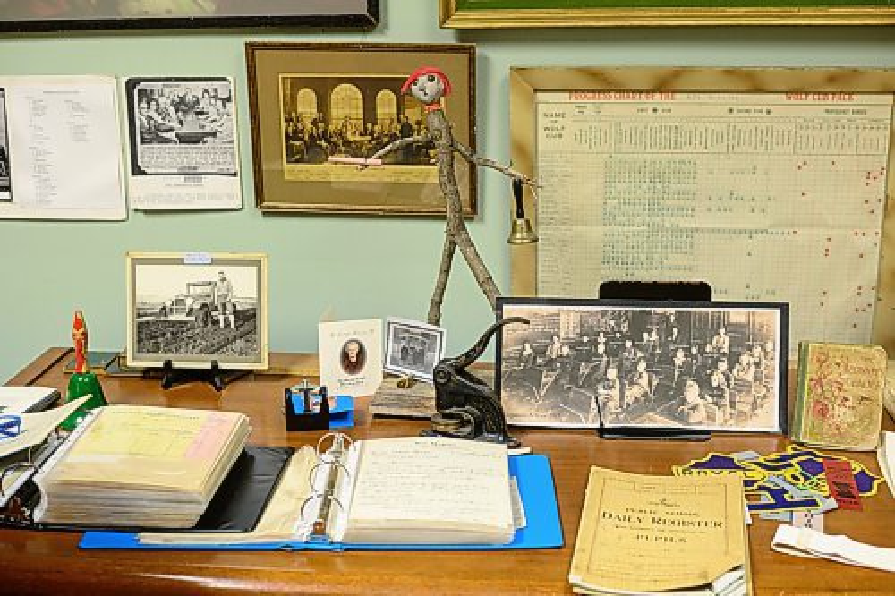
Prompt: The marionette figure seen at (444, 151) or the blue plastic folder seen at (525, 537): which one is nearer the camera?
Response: The blue plastic folder.

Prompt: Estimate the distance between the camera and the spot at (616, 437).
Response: Roughly 1.93 m.

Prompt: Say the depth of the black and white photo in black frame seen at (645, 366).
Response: Roughly 1.96 m.

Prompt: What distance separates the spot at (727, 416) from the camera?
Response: Roughly 1.94 m.

